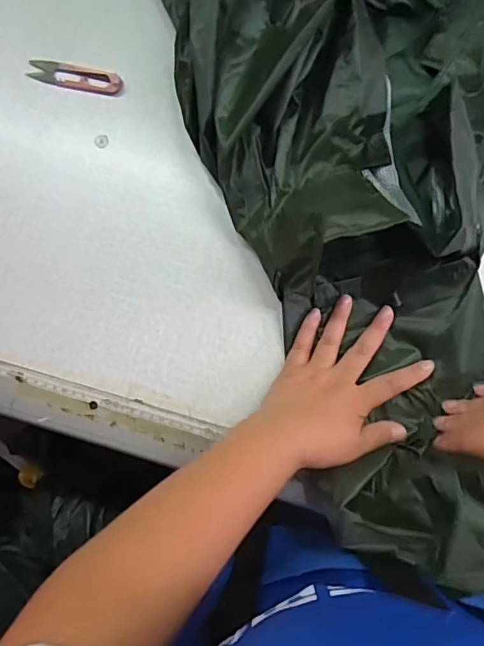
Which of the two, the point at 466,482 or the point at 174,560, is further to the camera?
the point at 466,482

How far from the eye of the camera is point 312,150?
447 mm

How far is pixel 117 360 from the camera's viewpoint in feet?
1.603

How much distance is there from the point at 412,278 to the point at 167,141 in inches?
10.76

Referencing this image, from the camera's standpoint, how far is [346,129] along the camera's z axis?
0.445 meters

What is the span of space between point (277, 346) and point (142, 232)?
17.6cm

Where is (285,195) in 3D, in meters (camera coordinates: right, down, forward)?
(0.039, -0.114, 0.455)

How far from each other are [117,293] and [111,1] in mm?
313

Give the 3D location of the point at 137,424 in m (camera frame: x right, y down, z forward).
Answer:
(-0.099, 0.096, 0.480)

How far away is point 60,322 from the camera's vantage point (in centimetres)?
50.0

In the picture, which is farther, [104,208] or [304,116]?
[104,208]

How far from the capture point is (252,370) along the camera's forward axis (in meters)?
0.472

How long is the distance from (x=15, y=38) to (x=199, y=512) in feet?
1.729

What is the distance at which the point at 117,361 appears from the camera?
0.488m

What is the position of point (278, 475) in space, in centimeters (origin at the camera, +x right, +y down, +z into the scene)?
(2.7, 11.3, 37.4)

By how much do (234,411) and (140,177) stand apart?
25.1 cm

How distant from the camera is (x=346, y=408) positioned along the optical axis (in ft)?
1.395

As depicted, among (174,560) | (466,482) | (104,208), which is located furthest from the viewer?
(104,208)

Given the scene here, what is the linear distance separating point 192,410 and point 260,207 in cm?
19.9

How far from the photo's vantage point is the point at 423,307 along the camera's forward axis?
451 millimetres

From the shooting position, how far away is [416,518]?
0.411 m

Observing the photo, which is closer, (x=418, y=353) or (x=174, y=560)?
(x=174, y=560)

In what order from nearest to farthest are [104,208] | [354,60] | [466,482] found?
[466,482] < [354,60] < [104,208]
